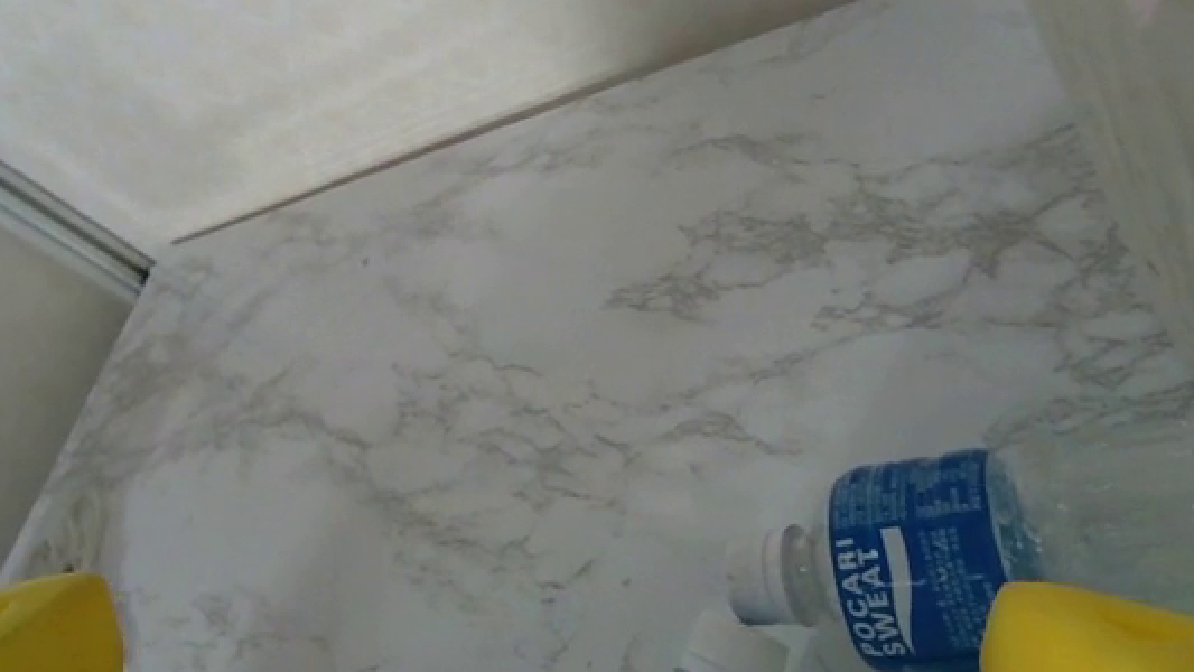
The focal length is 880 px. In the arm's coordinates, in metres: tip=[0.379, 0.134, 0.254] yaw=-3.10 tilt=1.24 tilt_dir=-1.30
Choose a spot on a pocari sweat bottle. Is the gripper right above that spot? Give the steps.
Pocari sweat bottle: at (917, 581)
Where the gripper would land: below the image
Error right in the image ≈ 0.005 m
Error up in the image ≈ 0.068 m
Image right, in the arm's axes = (cos(yaw), sin(yaw)) = (cos(-3.10), sin(-3.10)) = (-0.999, -0.042)
Image up, in the arm's axes = (-sin(yaw), cos(yaw)) = (0.042, -0.999)
Move = error right · image right + error up · image up = 0.005 · (-0.999, -0.042) + 0.068 · (0.042, -0.999) = (-0.002, -0.068) m
New position = tip + move = (0.379, 0.134) + (-0.002, -0.068) = (0.377, 0.066) m
Distance to move = √((-0.002)² + (-0.068)²) = 0.068 m
Lined up (within 0.02 m)? 0.068 ≥ 0.02, so no
